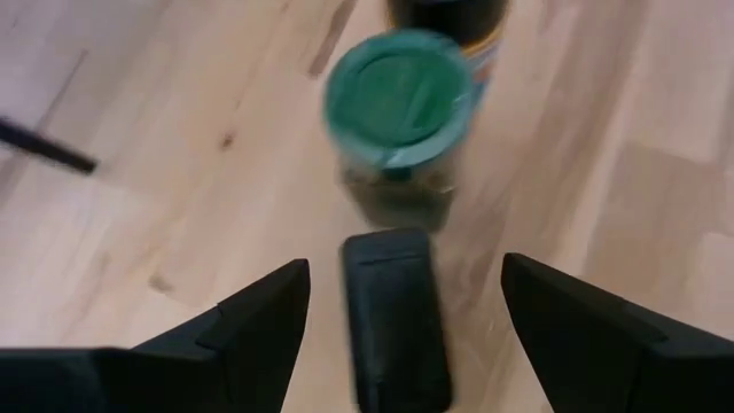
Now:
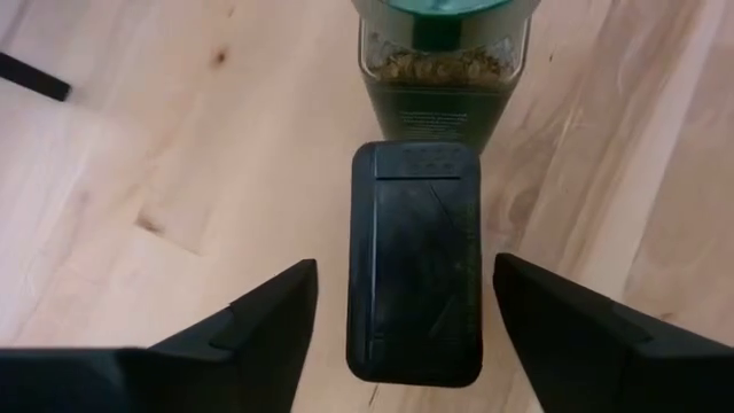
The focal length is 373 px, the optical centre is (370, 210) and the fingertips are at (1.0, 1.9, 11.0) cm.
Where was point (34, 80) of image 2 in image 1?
[68, 158]
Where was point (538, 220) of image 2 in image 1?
[492, 280]
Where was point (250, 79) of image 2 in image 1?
[252, 161]
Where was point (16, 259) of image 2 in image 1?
[41, 313]
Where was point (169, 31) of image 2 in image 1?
[185, 117]
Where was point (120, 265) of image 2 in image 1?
[134, 321]
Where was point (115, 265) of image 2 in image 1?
[129, 321]
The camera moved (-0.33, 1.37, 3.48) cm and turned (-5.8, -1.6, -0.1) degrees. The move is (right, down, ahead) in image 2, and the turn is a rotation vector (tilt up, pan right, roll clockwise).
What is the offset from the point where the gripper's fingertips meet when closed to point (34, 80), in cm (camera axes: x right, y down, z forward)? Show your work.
Match in image 1: (68, 158)
Lens distortion: small
With the camera's turn undone = (68, 158) rotated by (5.8, 1.6, 0.1) degrees = (79, 120)
Disparity in x = 79 - 34 = 45 px
Pixels from centre = 79 - 370 = -291 px
Depth = (focal length * move right - pixels from centre * move ahead) / disparity = (373 * (-0.33) - (-291) * 3.48) / 45 = (-123.09 - (-1012.68)) / 45 = 889.59 / 45 = 19.8 cm
Right of the camera ~ -18.1 cm
Down from the camera ~ -6.9 cm
Offset = (right, down, depth) - fingertips = (-18.1, -6.9, 19.8) - (1.0, 1.9, 11.0) = (-19.1, -8.8, 8.8) cm
Between the fingers? no
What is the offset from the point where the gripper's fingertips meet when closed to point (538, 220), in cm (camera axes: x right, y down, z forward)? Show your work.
Match in image 1: (492, 280)
Lens distortion: small
With the camera's turn undone = (492, 280) rotated by (5.8, 1.6, 0.1) degrees = (502, 242)
Disparity in x = 502 - 538 = -36 px
Pixels from centre = 502 - 370 = 132 px
Depth = (focal length * move right - pixels from centre * move ahead) / disparity = (373 * (-0.33) - 132 * 3.48) / (-36) = (-123.09 - 459.36) / (-36) = -582.45 / (-36) = 16.2 cm
Right of the camera = (x - centre x) * depth / focal length = (538 - 370) * 16.2 / 373 = 7.3 cm
Down from the camera = (y - centre y) * depth / focal length = (220 - 210) * 16.2 / 373 = 0.4 cm
Offset = (right, down, depth) - fingertips = (7.3, 0.4, 16.2) - (1.0, 1.9, 11.0) = (6.3, -1.5, 5.2) cm
Between the fingers? no
